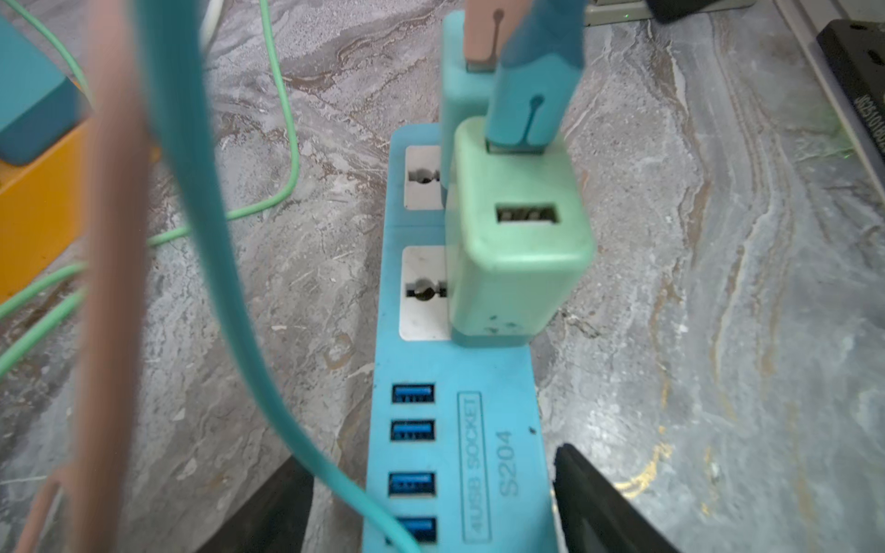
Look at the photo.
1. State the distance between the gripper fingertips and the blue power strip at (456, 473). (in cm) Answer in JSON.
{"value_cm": 1.7}
